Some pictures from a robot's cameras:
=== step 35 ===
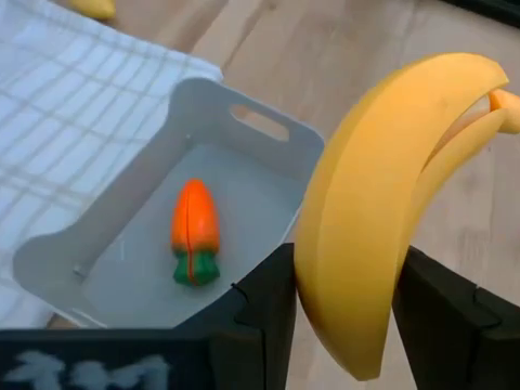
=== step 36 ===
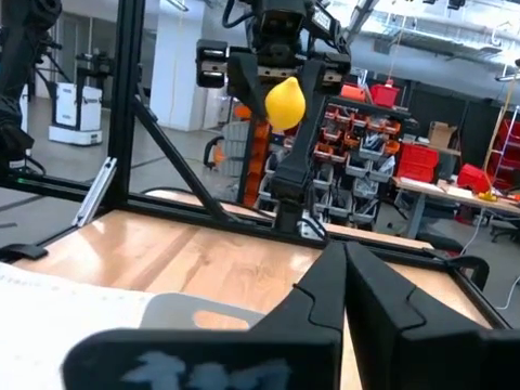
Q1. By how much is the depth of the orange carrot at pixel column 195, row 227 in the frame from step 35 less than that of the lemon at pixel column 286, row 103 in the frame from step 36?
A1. 0.09 m

